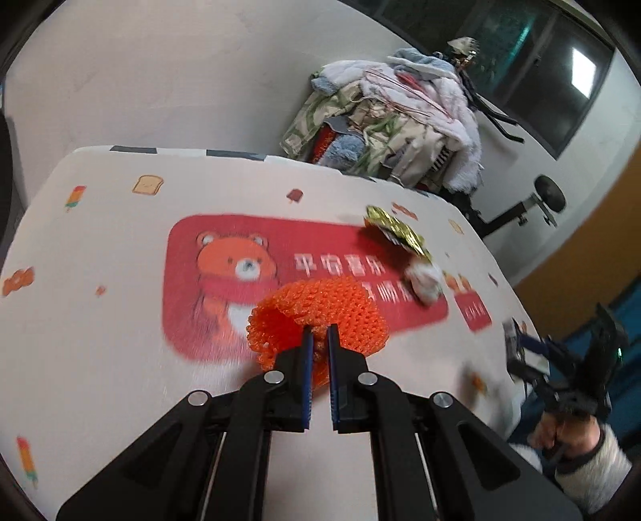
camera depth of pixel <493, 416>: 24.5 cm
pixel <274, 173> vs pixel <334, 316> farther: pixel <274, 173>
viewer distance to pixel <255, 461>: 4.0 cm
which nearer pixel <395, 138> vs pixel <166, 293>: pixel <166, 293>
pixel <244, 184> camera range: 34.0 cm
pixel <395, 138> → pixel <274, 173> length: 57.1 cm
